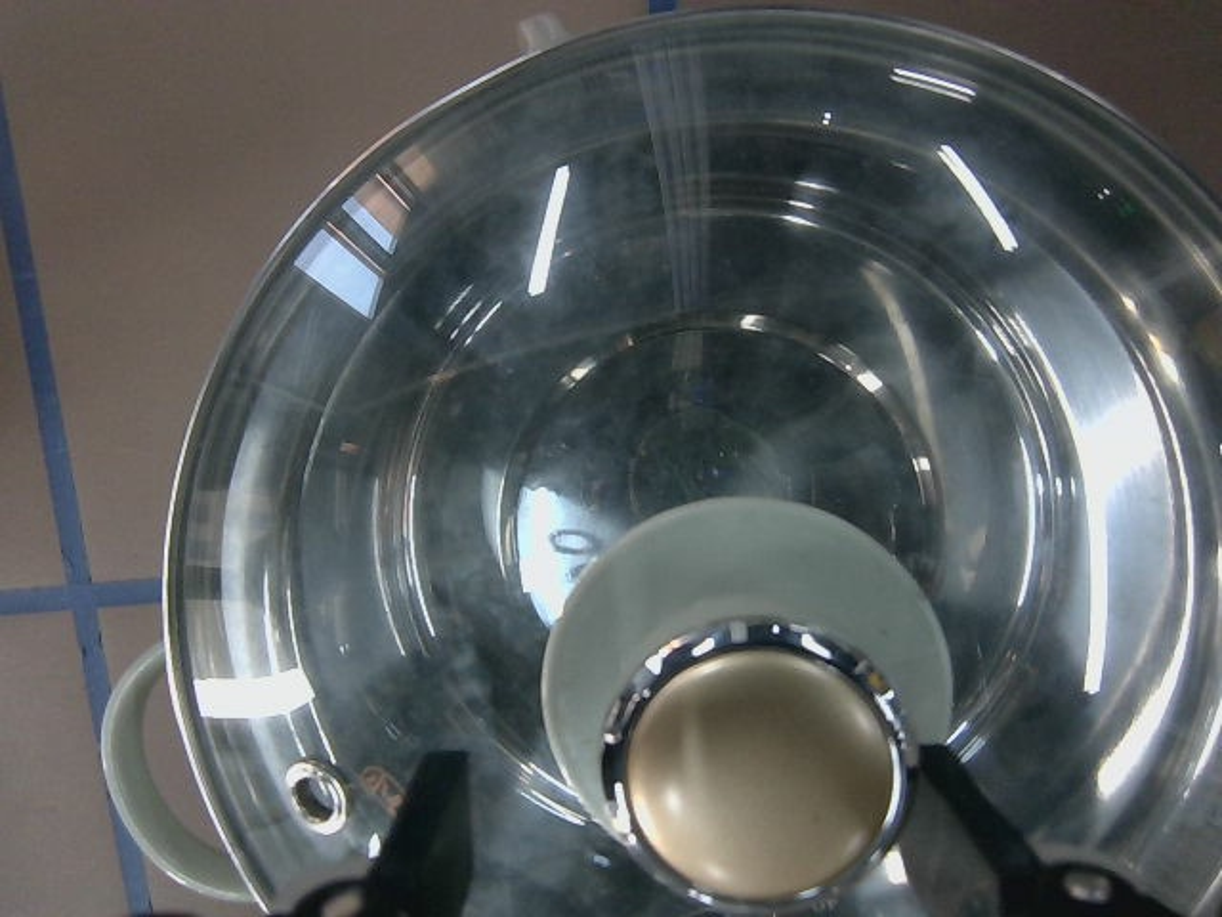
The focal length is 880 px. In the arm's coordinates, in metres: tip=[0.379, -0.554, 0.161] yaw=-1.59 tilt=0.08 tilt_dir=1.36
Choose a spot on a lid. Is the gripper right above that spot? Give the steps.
Lid: pixel (846, 266)
Going straight down, the gripper lands at: (682, 784)
Gap right in the picture ≈ 0.045 m
Gap up in the picture ≈ 0.104 m
Picture right, in the arm's axes = (cos(yaw), sin(yaw)) = (cos(-1.59), sin(-1.59)) = (-0.019, -1.000)
Picture up, in the arm's axes = (-sin(yaw), cos(yaw)) = (1.000, -0.019)
Move = gap right × picture right + gap up × picture up = 0.045 × (-0.019, -1.000) + 0.104 × (1.000, -0.019) = (0.103, -0.047) m
New position = tip + move = (0.379, -0.554) + (0.103, -0.047) = (0.482, -0.601) m
Length of the move = √(0.103² + (-0.047)²) = 0.113 m
Lined up (within 0.02 m)? 0.113 ≥ 0.02, so no
